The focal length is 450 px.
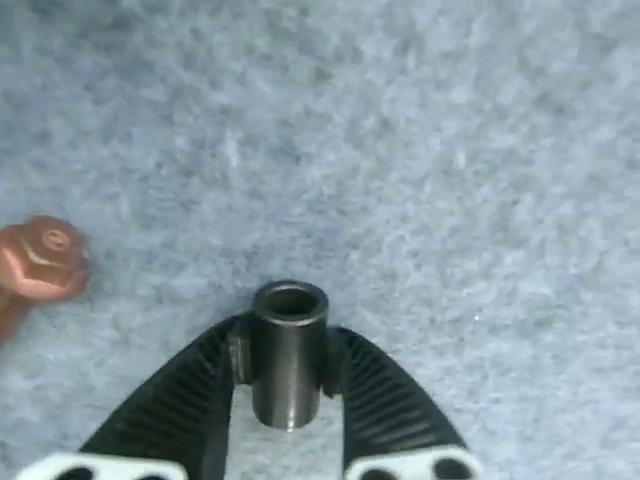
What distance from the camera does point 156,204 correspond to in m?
0.09

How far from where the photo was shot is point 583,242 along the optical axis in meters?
0.09

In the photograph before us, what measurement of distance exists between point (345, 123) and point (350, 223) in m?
0.02

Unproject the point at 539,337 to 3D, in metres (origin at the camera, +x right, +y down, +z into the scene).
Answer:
(0.048, 0.022, 0.102)

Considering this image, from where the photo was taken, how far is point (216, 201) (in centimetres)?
8.7

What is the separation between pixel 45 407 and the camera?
0.12 m

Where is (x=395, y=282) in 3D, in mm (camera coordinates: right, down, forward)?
(15, 9, 95)

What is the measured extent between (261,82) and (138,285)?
5.2 cm

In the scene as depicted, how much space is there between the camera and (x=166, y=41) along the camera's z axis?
0.237 ft

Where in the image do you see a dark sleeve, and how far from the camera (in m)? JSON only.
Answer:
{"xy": [289, 321], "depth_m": 0.097}

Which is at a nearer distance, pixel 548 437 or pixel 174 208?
pixel 174 208

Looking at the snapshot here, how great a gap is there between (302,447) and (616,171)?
104 millimetres

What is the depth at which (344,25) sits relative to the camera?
0.07 meters

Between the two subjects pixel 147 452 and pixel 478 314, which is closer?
pixel 147 452

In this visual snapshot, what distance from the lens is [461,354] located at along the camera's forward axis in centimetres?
10.5

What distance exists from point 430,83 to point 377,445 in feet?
0.21

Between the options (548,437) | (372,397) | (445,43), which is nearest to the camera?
(445,43)

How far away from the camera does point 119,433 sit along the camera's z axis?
80 millimetres
